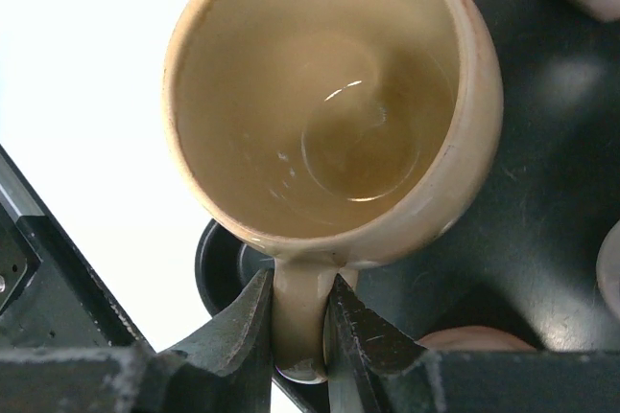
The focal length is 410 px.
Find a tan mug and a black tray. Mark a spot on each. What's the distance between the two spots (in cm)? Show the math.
Tan mug: pixel (333, 96), depth ≈ 15.2 cm
Black tray: pixel (602, 144), depth ≈ 18.0 cm
Gap in the image plane ≈ 12.1 cm
Depth gap = 18.0 − 15.2 = 2.8 cm
Total distance = √(gap in the image plane² + depth gap²) = √(12.1² + 2.8²) = 12.4 cm
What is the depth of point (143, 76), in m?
0.275
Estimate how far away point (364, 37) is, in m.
0.137
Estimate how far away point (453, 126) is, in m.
0.092
